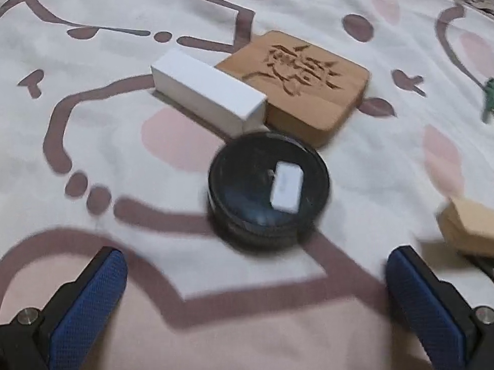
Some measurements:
The white box @ x=216, y=97 measures 2.5 centimeters across.
Of the patterned bedsheet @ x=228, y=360 and the white box @ x=216, y=97, the one in front from the camera's view is the patterned bedsheet.
